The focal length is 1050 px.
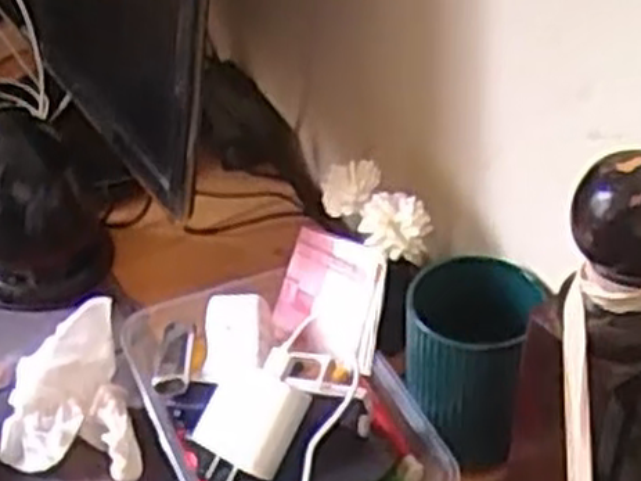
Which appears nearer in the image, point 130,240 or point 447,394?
point 447,394

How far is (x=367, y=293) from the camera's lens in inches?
25.10

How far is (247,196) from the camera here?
0.787 m

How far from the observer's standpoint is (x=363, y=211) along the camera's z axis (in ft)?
2.052

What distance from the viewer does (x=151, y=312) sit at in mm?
672

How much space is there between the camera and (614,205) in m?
0.409

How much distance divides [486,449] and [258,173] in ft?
0.989

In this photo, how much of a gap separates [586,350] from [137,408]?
308mm

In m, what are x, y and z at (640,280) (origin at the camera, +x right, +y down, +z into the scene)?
(0.127, 0.016, 0.424)

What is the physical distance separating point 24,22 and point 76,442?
0.344 m

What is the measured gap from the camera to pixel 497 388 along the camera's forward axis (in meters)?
0.602

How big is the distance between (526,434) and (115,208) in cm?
35.9

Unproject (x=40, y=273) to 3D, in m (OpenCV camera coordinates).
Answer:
(-0.197, 0.023, 0.732)

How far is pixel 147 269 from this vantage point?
77.0cm

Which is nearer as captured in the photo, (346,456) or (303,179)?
(346,456)

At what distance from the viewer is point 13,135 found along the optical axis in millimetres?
701

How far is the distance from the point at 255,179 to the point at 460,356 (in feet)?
0.848

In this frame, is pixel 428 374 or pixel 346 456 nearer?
pixel 346 456

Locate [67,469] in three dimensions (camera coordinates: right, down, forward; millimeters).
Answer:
(-153, 138, 630)

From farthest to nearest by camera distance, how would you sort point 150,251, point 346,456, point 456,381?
point 150,251
point 456,381
point 346,456

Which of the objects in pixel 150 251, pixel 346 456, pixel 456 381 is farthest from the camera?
pixel 150 251

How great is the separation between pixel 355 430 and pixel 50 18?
0.557 metres

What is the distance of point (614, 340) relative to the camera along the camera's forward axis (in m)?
0.445
